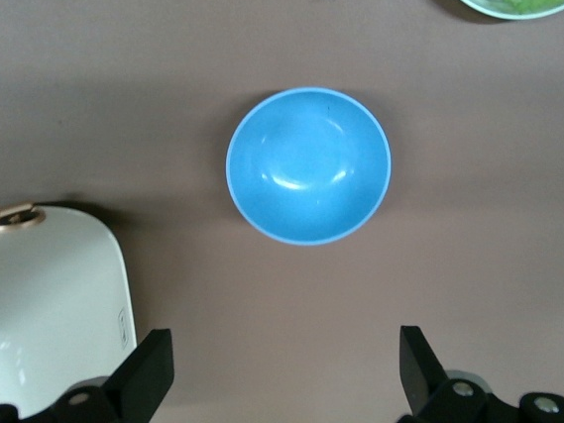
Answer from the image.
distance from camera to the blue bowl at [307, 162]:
352 mm
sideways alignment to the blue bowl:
right by 6 mm
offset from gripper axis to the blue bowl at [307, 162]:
right by 6 mm and up by 70 mm
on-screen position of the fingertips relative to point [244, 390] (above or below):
above
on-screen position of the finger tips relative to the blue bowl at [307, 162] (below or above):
below
